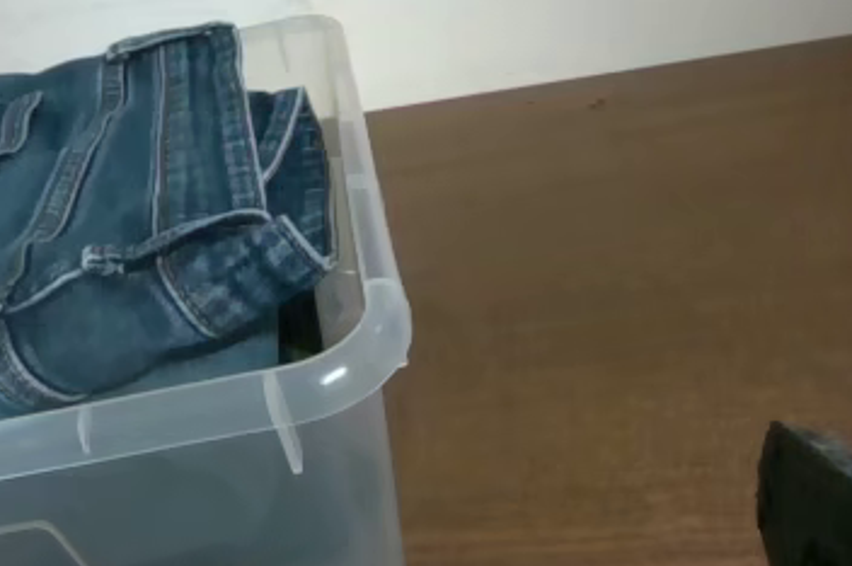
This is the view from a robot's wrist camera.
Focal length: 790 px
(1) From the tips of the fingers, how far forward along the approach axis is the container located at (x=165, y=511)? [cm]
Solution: approximately 9.2 cm
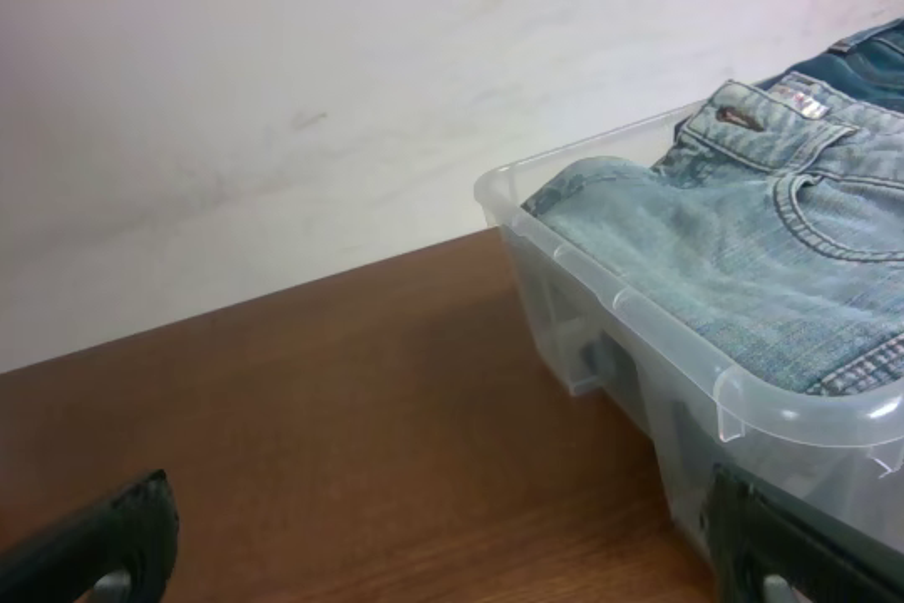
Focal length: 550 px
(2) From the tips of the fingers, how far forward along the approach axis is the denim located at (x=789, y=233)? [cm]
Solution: approximately 16.5 cm
